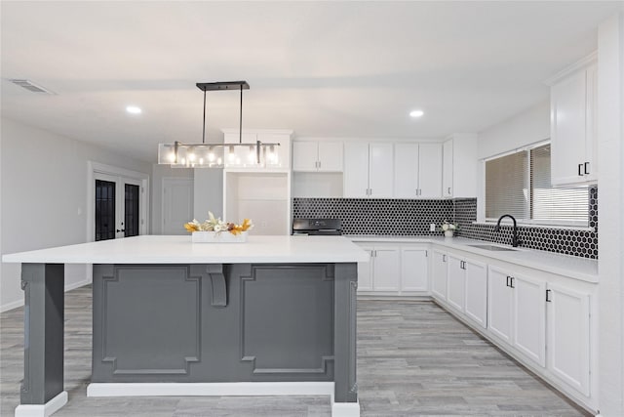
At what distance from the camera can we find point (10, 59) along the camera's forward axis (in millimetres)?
2824

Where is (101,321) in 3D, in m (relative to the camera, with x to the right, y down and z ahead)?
(-1.41, 0.76, 2.66)

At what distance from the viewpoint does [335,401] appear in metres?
2.39

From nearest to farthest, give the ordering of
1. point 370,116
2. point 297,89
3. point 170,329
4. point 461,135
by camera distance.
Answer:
point 170,329 → point 297,89 → point 370,116 → point 461,135

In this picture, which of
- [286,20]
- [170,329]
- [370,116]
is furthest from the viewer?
[370,116]

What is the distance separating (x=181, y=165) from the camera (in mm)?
3326

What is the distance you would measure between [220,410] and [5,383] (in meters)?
1.59

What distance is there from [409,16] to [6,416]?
327 centimetres

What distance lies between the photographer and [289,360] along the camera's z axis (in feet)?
8.84

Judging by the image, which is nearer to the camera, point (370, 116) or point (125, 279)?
point (125, 279)

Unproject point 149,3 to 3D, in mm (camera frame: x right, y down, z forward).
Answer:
(-853, -1076, 2088)

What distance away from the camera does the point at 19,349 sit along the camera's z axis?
3408mm

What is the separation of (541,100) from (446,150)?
1.89 metres

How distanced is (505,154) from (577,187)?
1.68 meters

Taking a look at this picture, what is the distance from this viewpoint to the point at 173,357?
8.76ft

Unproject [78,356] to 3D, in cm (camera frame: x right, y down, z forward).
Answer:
(-191, 121, 325)

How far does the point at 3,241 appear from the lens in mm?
4555

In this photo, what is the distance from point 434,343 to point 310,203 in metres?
2.93

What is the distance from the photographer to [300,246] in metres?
2.79

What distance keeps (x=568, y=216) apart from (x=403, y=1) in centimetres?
265

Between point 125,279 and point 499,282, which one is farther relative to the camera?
point 499,282

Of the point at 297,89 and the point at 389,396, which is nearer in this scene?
the point at 389,396

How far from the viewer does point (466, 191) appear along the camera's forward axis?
530 centimetres
